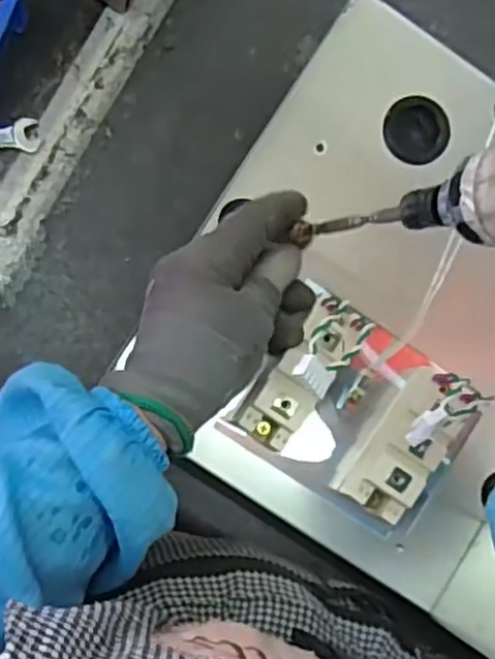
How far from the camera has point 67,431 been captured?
32.0 cm

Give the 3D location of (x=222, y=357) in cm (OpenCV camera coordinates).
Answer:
(-1.4, 1.5, 36.7)

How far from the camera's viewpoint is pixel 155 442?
34.7 cm

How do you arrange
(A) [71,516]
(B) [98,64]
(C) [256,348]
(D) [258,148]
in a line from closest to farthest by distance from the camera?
(A) [71,516], (C) [256,348], (D) [258,148], (B) [98,64]

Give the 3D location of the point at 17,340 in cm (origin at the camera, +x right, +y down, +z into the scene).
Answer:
(-15.8, 0.8, 47.5)

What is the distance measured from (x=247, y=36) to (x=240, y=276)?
0.229 m

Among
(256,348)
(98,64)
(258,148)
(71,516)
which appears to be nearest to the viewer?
(71,516)

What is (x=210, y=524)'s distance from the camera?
1.586 feet

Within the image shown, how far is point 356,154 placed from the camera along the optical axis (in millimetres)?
476

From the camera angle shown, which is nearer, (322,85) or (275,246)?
(275,246)

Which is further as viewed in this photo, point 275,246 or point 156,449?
point 275,246

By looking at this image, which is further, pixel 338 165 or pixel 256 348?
pixel 338 165

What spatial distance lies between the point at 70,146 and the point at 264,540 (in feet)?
1.003

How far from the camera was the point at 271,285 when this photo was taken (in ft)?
1.317

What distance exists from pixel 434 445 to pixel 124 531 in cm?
20.1

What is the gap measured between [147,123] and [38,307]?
150 millimetres

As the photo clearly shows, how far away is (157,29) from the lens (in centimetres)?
52.3

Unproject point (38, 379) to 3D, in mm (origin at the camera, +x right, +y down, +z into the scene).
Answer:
(-103, 25, 340)

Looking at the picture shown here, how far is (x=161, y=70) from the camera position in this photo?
518mm

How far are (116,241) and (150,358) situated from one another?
0.161m

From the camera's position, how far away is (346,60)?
475 millimetres

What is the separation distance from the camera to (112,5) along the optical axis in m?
0.514

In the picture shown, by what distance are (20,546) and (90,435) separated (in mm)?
59
